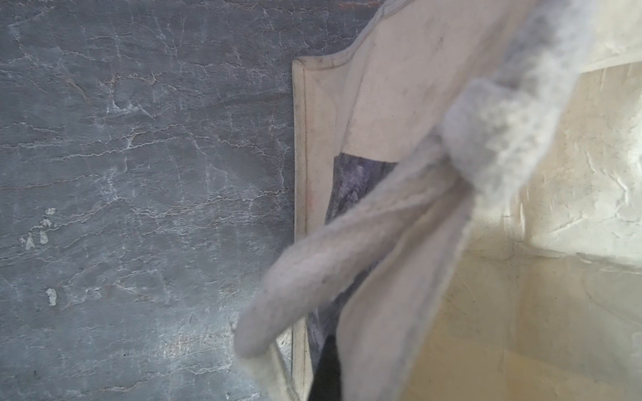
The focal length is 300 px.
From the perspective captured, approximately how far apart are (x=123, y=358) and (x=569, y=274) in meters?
0.403

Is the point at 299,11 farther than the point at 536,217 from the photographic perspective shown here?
Yes

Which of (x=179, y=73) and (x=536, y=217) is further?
(x=179, y=73)

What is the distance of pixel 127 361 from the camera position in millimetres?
301

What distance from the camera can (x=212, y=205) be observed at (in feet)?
0.993

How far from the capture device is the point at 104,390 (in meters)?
0.299

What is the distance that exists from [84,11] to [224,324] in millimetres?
290

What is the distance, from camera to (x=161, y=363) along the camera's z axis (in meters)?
0.308

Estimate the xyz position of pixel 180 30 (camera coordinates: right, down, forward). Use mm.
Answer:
(-128, -147, 280)

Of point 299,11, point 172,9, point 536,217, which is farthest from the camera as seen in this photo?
point 299,11

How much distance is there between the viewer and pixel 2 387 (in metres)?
0.282

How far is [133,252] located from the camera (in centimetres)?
29.2

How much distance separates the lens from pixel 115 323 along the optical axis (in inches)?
11.62

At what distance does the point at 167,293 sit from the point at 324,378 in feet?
0.895

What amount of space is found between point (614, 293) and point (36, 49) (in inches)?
19.88

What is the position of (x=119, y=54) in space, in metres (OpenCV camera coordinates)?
(-0.176, -0.121, 0.272)

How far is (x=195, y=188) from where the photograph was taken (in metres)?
0.298

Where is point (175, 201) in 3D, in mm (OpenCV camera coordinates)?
(-134, 0, 295)

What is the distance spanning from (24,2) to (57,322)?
0.251 meters

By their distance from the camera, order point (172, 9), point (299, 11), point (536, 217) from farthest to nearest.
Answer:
point (299, 11), point (172, 9), point (536, 217)

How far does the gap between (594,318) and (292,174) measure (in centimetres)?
28.7

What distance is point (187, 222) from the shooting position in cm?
30.0
